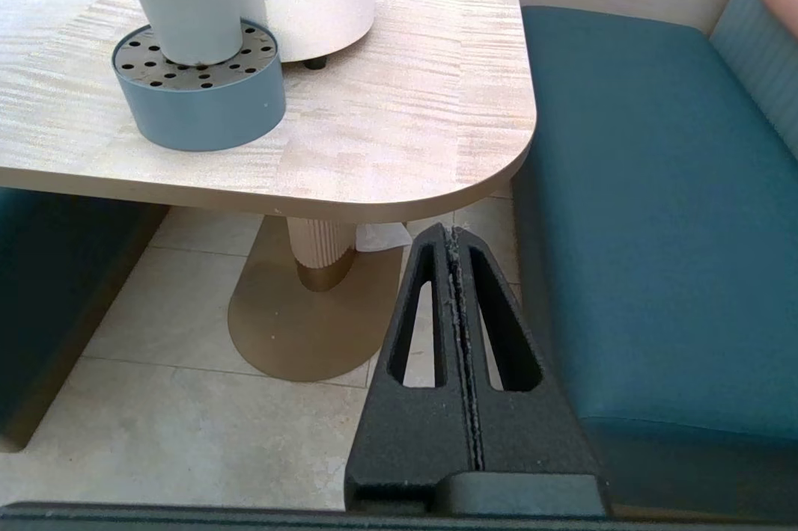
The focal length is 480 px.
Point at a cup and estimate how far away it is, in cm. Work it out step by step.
Location: (190, 26)
Edge pixels: (152, 29), (241, 29)
Apparent size = 241 - 152 = 89 px
Physical size: about 6.0 cm
Depth = focal length * physical size / apparent size = 480 * 6.0 / 89 = 32.4 cm
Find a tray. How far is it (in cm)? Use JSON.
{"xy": [199, 105], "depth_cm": 33.2}
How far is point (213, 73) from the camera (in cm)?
34.4
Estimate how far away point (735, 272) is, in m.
0.71
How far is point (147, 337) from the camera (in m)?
1.01
